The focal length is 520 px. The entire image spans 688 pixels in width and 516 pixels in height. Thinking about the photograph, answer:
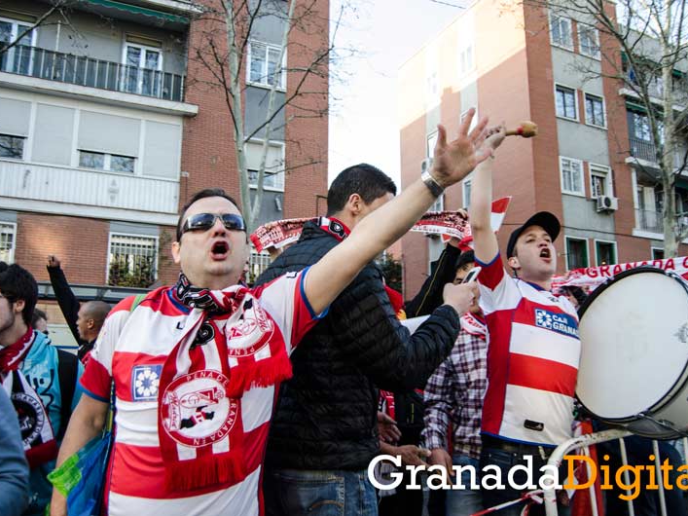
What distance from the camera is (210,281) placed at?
203 centimetres

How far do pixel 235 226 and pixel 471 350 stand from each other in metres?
1.95

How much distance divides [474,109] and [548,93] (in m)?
20.4

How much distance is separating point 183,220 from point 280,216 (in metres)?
14.1

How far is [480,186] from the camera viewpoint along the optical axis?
8.40ft

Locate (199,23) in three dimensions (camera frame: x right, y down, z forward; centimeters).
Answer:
(-432, -698, 1557)

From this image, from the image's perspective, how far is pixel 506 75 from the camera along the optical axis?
2044 cm

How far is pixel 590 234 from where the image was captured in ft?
64.9

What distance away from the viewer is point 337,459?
6.24 ft

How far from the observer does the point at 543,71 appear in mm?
19836

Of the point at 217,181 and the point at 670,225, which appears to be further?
the point at 217,181

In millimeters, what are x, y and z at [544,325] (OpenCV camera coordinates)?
(1028, 347, 2681)

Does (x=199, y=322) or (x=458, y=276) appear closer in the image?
(x=199, y=322)

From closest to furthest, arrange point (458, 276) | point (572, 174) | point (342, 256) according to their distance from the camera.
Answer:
point (342, 256) < point (458, 276) < point (572, 174)

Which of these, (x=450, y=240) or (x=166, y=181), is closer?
(x=450, y=240)

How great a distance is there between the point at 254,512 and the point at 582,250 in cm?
2034

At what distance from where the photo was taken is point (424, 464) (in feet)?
8.85

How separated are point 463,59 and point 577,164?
6.99 m

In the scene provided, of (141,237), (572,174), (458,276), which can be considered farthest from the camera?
(572,174)

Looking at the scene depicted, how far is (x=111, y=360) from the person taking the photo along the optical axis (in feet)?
6.03

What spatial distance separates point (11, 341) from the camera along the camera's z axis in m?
2.93

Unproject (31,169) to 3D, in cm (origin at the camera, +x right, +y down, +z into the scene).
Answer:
(-834, -235, 1393)

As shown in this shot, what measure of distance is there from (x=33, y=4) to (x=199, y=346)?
56.3 ft
